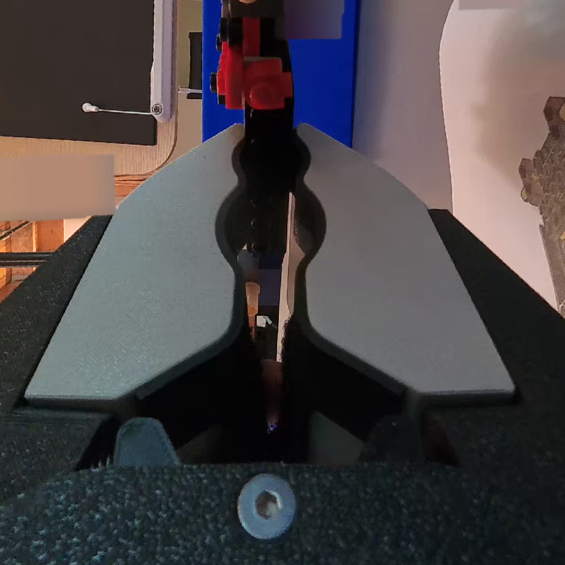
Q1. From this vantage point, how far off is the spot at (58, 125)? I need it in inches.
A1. 21.1

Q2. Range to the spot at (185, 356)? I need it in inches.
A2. 2.9

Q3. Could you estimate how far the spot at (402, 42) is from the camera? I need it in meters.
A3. 0.231

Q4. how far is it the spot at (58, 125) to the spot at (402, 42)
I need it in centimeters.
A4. 44.7

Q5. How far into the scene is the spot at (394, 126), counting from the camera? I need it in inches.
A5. 9.8

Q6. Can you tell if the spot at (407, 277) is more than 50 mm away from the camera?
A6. Yes

